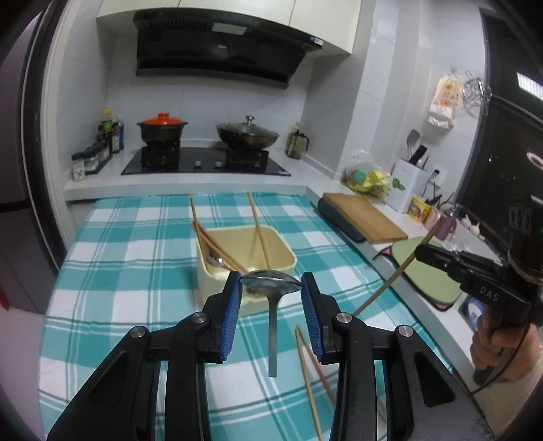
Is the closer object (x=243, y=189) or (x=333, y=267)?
(x=333, y=267)

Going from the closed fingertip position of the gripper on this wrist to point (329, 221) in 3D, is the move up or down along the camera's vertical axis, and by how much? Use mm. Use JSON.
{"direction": "up", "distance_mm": 48}

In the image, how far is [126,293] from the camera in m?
0.340

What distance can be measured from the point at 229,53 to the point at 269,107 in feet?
1.533

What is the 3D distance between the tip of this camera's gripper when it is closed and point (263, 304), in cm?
27.4

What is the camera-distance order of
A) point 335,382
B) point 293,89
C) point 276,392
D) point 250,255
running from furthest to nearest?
point 293,89 > point 250,255 > point 335,382 > point 276,392

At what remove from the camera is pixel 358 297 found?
46.9 cm

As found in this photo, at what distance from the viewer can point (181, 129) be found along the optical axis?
83.4cm

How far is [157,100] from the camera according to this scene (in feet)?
2.977

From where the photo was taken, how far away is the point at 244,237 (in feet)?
1.411

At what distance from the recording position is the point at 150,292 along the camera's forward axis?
36.3 centimetres

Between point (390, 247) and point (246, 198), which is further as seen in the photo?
point (246, 198)

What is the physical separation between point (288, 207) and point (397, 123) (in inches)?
28.31

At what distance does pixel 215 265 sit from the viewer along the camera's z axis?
386 mm

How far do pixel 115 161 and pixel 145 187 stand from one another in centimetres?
35.7

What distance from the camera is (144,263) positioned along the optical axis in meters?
0.422

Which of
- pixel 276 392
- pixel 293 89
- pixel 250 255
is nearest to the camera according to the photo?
pixel 276 392

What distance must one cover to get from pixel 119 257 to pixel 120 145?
851 mm

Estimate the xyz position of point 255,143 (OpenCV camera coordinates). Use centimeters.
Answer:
(-6.6, -37.2, 91.3)

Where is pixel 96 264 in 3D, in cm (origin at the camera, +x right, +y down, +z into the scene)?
(-41.3, 9.6, 36.8)

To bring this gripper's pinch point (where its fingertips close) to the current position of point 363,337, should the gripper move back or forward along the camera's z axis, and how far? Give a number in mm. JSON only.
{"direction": "back", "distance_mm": 66}

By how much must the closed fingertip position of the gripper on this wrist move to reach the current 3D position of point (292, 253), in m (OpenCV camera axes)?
(0.041, 0.017, 0.245)

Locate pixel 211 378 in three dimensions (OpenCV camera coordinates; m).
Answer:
(-0.092, 0.244, 0.256)

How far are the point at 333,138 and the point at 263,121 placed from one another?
0.473m

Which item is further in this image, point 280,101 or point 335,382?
point 280,101

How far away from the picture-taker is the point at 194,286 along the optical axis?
0.411 metres

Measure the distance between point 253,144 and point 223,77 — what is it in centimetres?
52.5
